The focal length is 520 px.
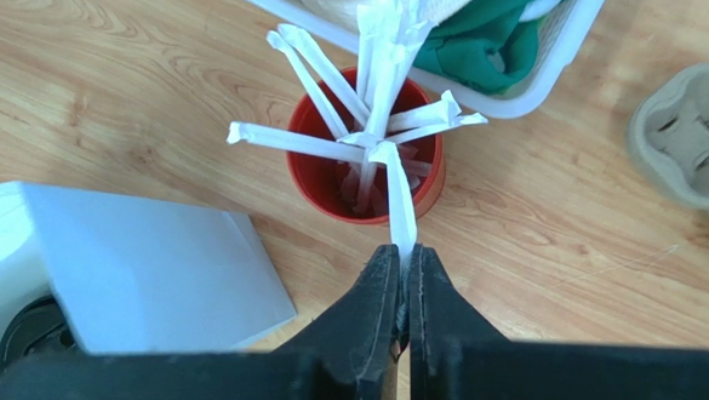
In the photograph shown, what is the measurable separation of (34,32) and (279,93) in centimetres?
27.9

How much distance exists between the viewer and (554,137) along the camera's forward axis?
1.546 feet

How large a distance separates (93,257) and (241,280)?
0.152 meters

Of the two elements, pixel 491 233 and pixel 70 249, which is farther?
pixel 491 233

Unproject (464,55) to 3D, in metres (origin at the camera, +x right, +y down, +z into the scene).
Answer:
(0.079, -0.103, 0.362)

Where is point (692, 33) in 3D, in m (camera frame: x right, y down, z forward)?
(0.314, -0.155, 0.453)

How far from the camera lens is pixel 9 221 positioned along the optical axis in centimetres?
31.1

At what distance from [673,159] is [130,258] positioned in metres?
0.424

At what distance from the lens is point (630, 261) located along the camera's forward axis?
17.78 inches

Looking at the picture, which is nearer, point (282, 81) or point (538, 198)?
point (538, 198)

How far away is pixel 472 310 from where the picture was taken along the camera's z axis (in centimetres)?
9.3

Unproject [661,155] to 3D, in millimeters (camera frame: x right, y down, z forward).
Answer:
(245, -35, 394)

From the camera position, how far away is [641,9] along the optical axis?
46.3cm

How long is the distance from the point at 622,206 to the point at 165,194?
44.0cm

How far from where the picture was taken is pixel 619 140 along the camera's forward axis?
460mm

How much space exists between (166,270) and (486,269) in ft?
0.912

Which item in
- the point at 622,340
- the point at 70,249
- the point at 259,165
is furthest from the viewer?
the point at 259,165

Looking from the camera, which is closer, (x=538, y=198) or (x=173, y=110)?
(x=538, y=198)

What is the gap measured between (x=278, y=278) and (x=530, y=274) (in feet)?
0.775

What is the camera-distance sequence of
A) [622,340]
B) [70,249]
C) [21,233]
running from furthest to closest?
[622,340] → [21,233] → [70,249]

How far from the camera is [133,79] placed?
555 mm

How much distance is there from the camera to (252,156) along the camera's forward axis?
52.5cm

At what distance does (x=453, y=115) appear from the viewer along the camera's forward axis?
29.1 centimetres
